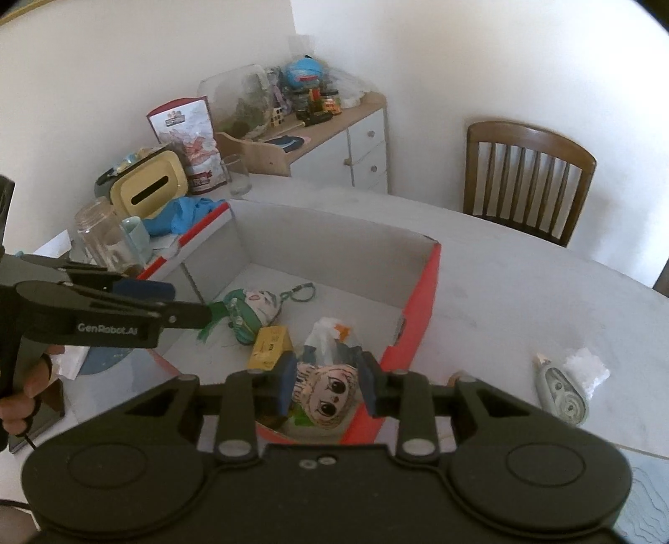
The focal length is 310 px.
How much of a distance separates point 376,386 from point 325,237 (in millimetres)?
264

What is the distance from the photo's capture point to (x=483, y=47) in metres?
0.67

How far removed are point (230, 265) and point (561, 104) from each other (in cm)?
105.8

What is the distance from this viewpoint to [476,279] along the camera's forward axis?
0.38 meters

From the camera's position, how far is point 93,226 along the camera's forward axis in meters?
0.32

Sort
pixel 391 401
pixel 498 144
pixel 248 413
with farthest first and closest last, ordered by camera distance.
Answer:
pixel 498 144 → pixel 391 401 → pixel 248 413

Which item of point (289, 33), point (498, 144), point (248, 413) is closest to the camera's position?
point (248, 413)

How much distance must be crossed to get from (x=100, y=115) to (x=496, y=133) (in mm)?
1103

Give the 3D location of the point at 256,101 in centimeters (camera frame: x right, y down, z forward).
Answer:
(-21.8, -55.8, 81.0)

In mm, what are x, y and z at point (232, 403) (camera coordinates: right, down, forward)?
(-25, 30, 74)

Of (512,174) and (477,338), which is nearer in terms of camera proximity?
(477,338)

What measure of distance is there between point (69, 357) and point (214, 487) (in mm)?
507

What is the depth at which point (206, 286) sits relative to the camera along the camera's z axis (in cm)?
39.1

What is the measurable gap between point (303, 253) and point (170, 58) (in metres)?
0.73

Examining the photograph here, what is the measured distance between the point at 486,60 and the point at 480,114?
0.653 feet

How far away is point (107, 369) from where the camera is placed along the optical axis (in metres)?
0.34

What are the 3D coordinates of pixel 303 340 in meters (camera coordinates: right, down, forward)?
(-0.027, 0.062, 0.347)

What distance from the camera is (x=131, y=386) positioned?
12.71 inches

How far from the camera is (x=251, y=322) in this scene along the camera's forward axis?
328 mm

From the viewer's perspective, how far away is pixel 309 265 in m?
0.39

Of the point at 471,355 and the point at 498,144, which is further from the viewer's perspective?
the point at 498,144

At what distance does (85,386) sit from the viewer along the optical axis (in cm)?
32.5

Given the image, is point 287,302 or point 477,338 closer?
point 477,338
